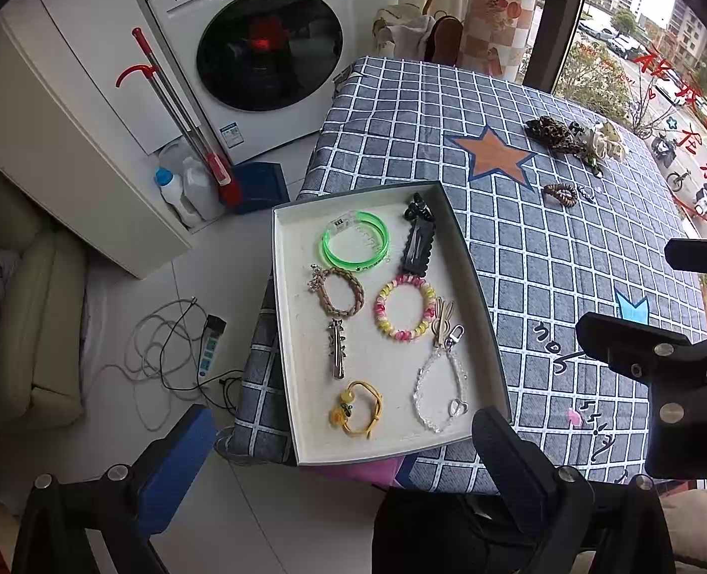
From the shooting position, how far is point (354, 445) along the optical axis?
281 millimetres

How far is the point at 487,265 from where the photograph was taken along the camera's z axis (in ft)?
1.157

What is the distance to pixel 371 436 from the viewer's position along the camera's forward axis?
284 millimetres

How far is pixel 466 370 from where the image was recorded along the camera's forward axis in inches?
11.92

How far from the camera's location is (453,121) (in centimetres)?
46.3

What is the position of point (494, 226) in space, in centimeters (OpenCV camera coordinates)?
(18.5, -8.4, 37.5)

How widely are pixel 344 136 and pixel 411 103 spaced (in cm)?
16.1

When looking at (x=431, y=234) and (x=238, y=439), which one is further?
(x=431, y=234)

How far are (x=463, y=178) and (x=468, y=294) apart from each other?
0.618ft

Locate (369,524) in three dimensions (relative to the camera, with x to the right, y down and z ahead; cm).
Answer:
(5.2, 66.7, 68.4)

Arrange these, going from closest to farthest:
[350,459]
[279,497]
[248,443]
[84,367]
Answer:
[350,459], [248,443], [279,497], [84,367]

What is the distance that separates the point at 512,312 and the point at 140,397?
1.143m

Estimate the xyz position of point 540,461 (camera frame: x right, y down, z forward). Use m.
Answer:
(0.056, 0.049, 0.068)

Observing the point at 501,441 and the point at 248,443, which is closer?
the point at 501,441

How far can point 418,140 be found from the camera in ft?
1.454

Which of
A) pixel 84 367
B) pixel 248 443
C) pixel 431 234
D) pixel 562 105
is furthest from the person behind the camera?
pixel 84 367

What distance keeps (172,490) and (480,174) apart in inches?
18.97

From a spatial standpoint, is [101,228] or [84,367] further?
[84,367]

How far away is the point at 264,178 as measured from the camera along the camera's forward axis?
1113 millimetres

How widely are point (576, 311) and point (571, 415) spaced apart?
13.2 centimetres

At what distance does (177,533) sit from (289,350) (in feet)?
3.217

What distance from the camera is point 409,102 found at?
0.488 meters

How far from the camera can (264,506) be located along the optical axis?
71.3cm
